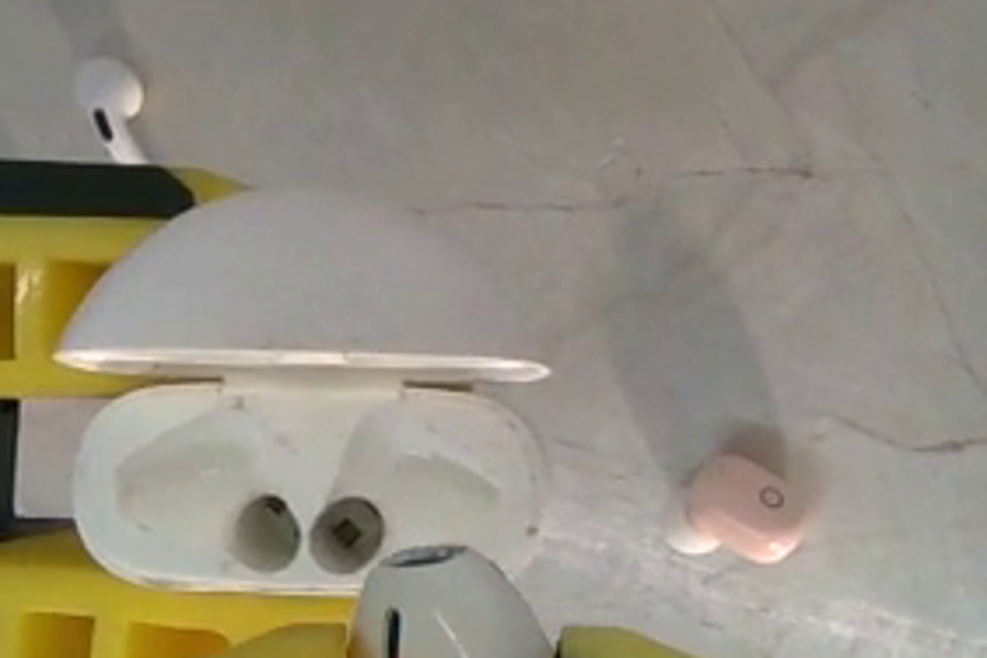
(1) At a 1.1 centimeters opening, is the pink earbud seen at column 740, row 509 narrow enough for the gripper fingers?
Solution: No
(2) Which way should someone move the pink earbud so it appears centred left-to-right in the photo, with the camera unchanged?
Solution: Left
